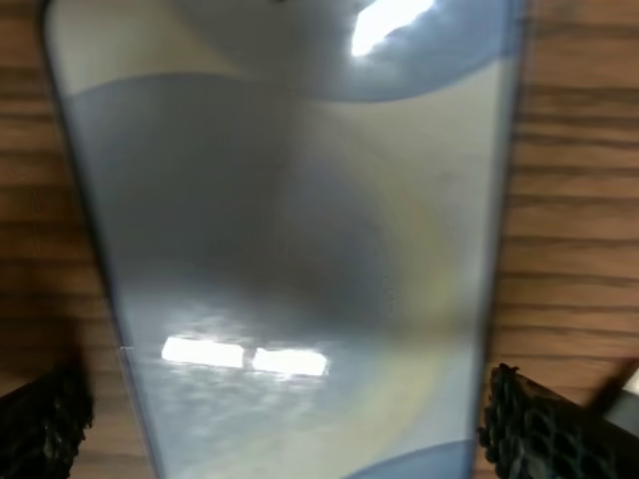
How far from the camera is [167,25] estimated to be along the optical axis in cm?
6.9

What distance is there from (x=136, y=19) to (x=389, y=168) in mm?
51

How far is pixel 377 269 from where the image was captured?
0.09 meters

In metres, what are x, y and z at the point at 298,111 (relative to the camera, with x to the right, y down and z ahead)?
(-0.004, -0.023, 0.077)

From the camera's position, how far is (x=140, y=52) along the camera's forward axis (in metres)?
0.07

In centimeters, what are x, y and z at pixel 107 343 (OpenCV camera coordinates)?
(-4.6, 2.3, 9.0)

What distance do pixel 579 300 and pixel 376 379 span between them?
5.1cm

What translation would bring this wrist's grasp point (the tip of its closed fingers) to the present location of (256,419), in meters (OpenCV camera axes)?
(-0.007, 0.008, 0.005)

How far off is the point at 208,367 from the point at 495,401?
0.224ft

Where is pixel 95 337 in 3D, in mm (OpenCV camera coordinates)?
(-48, 21, 89)

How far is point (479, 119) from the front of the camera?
3.26 inches

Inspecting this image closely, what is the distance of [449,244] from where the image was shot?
9.1 cm

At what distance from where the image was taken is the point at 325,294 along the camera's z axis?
0.297 feet

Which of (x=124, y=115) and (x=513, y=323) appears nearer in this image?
(x=124, y=115)

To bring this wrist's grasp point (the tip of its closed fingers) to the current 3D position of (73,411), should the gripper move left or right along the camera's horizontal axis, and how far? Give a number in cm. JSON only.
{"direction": "left", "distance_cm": 4.6}

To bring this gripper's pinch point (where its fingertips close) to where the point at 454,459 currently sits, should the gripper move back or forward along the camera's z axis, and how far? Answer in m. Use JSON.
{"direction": "forward", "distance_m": 0.019}

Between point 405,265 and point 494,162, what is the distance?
26mm

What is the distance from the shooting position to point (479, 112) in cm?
8.2

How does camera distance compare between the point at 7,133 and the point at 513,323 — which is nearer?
the point at 7,133

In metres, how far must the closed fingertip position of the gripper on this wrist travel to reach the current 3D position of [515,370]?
0.06

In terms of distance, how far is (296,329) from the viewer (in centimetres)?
9.3

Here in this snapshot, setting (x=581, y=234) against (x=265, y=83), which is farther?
(x=581, y=234)

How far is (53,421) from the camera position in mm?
83

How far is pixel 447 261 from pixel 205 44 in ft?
0.20

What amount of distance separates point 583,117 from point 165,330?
0.310ft
